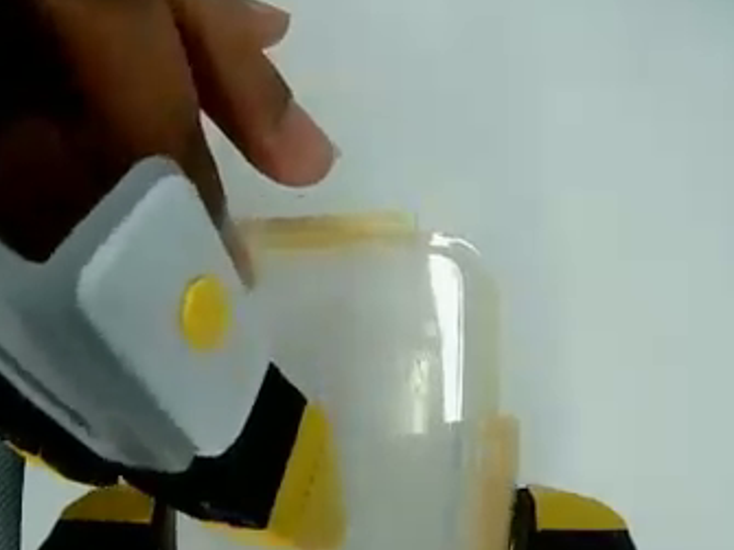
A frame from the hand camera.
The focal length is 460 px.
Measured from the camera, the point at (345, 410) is 7.7 in away.
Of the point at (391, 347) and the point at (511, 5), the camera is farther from the point at (511, 5).
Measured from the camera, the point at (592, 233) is 8.2 in away.
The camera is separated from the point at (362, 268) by 8.7 in.
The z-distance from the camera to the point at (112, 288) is 1.5 in.
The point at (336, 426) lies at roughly 7.6 in from the camera.
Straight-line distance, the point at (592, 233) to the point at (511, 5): 7.3 in.
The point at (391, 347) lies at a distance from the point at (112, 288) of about 6.8 in.
